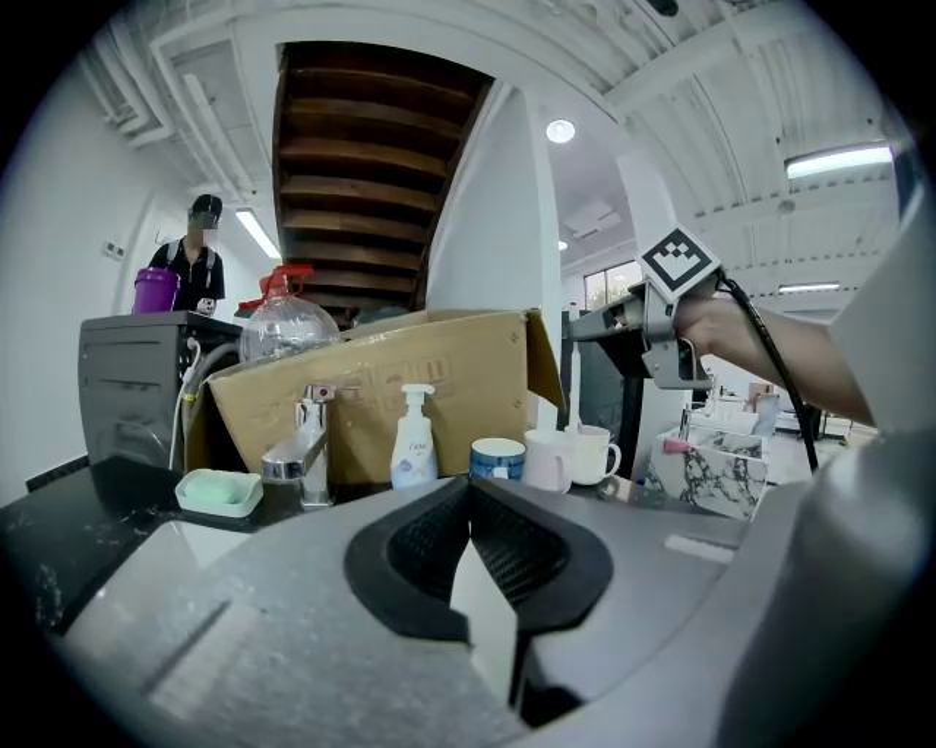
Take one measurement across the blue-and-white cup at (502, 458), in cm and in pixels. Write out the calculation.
True span ≈ 6.8 cm
Endpoints: (470, 458), (524, 459)
Span in the image = √((524 - 470)² + (459 - 458)²) = 54 px
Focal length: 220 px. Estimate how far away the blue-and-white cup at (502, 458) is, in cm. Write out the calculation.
Depth = focal length · true span / span in the image = 220 · 6.8 / 54 = 27.7 cm
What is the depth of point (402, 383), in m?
0.32
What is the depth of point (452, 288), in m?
1.59
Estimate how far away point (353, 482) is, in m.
0.32
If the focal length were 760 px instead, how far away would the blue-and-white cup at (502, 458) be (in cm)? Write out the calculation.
Depth = focal length · true span / span in the image = 760 · 6.8 / 54 = 95.7 cm
